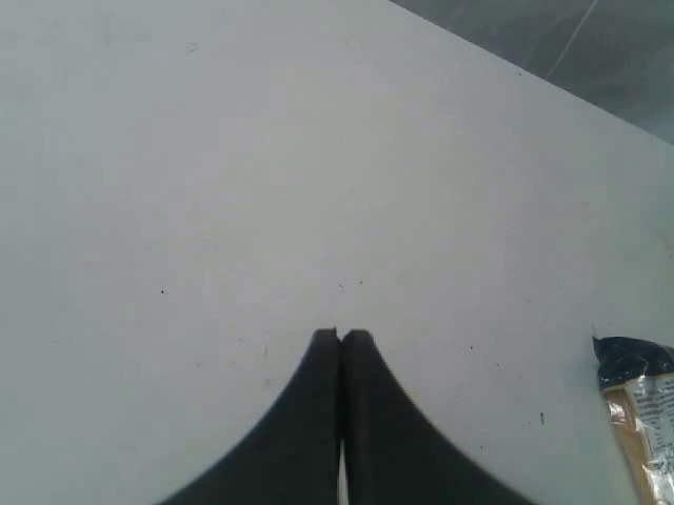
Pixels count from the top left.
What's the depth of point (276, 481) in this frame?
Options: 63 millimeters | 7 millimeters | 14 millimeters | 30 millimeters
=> 63 millimeters
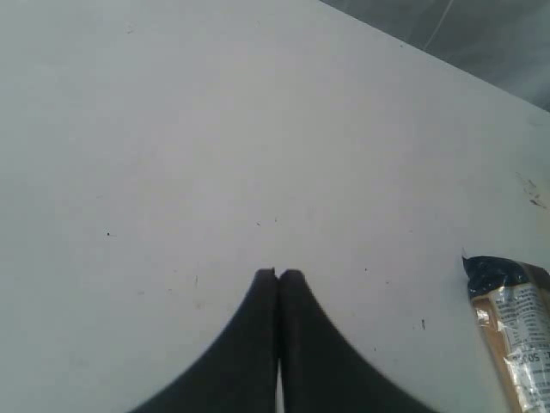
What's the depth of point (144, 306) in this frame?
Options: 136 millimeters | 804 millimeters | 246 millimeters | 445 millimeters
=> 246 millimeters
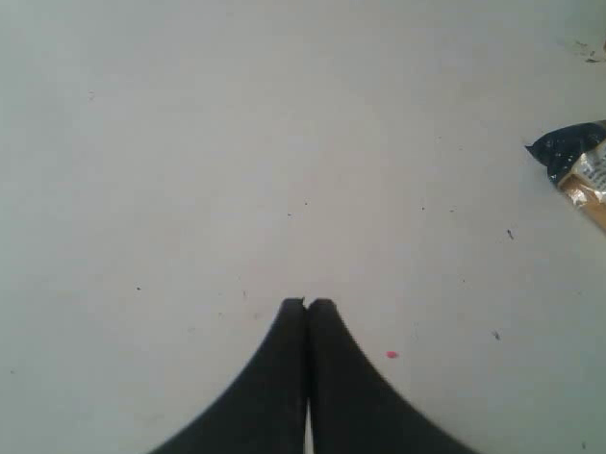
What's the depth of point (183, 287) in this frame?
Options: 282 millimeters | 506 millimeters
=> 282 millimeters
